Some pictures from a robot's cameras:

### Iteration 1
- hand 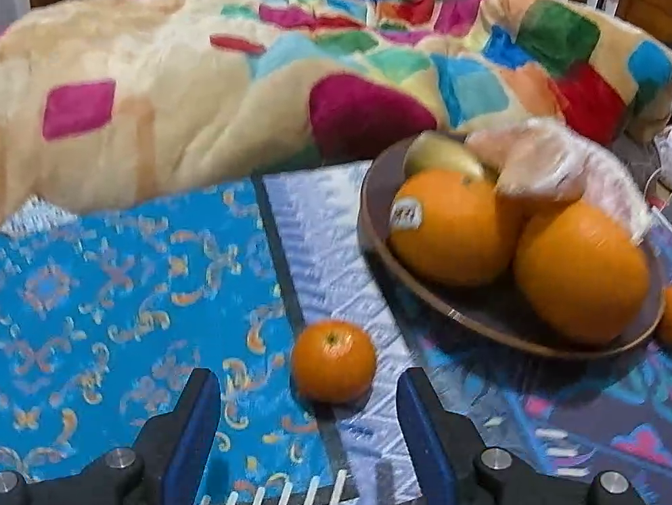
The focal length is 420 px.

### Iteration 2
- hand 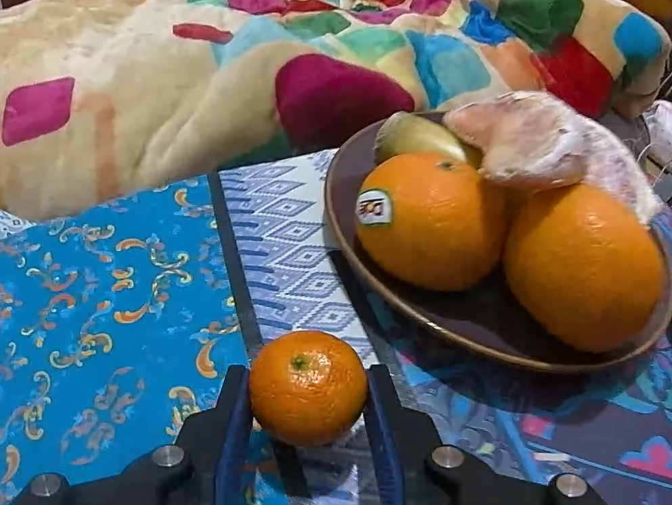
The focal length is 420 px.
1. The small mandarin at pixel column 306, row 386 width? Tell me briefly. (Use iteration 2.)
I'd put it at 32 millimetres.
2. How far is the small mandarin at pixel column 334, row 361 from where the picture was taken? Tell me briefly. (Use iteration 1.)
The camera is 150 millimetres from the small mandarin at pixel column 334, row 361.
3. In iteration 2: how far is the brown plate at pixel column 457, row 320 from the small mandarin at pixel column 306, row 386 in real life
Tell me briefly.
I'd say 73 millimetres.
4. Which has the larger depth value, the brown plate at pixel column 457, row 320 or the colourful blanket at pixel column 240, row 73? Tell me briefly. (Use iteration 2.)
The farther one is the colourful blanket.
